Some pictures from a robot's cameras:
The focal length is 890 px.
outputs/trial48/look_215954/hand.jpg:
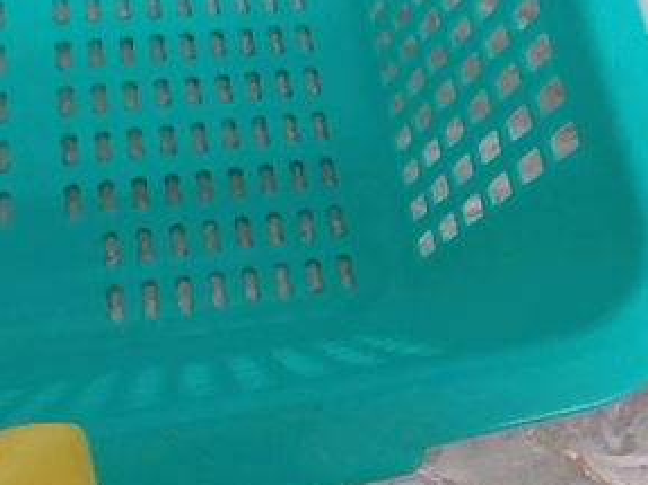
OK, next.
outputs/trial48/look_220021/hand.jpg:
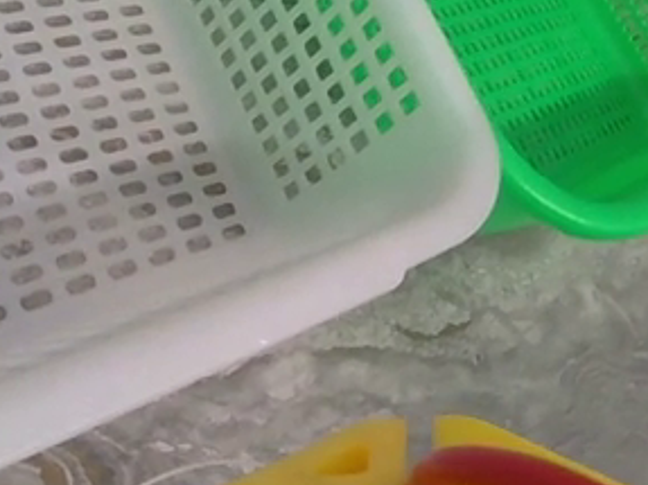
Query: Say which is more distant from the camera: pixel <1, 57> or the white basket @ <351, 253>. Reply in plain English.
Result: For pixel <1, 57> versus the white basket @ <351, 253>, the deeper object is pixel <1, 57>.
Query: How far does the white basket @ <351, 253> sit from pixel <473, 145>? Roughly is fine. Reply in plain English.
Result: The estimated distance from the white basket @ <351, 253> to pixel <473, 145> is 7 centimeters.
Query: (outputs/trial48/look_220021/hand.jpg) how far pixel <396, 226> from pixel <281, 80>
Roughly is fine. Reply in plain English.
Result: Pixel <396, 226> and pixel <281, 80> sit about 11 centimeters from each other.
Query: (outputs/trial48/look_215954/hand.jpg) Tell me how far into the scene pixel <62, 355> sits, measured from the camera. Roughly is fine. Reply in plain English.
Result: Along the camera's viewing axis, pixel <62, 355> is 24 centimeters out.
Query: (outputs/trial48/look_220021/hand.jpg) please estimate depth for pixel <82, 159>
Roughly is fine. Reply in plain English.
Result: In camera coordinates, pixel <82, 159> has a depth of 34 centimeters.
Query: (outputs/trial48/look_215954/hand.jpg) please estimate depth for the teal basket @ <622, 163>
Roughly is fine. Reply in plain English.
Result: Relative to the camera, the teal basket @ <622, 163> sits at a depth of 16 centimeters.
